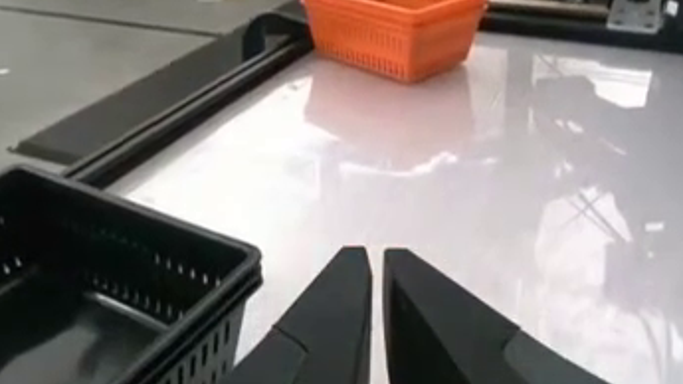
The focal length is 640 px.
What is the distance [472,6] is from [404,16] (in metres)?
0.09

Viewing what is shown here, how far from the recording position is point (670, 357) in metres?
0.33

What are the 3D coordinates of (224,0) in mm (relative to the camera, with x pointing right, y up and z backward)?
(-593, 967, -3183)

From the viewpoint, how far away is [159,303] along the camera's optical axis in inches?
13.70

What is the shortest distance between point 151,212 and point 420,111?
0.31m

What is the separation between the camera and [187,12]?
3035mm

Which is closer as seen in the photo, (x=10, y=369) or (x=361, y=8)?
(x=10, y=369)

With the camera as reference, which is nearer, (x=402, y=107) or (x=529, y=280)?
(x=529, y=280)

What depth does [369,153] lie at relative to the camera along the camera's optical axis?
0.51m

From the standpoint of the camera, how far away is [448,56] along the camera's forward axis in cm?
65.2

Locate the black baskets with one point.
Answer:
(26,295)

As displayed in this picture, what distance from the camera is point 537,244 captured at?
0.41m

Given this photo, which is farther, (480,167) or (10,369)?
(480,167)

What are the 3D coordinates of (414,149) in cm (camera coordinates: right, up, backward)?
(5.8, 3.5, -51.9)

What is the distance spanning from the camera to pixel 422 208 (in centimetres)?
44.8

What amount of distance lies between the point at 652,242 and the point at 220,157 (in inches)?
12.41

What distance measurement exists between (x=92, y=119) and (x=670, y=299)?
2.02 meters

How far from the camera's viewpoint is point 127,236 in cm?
33.9
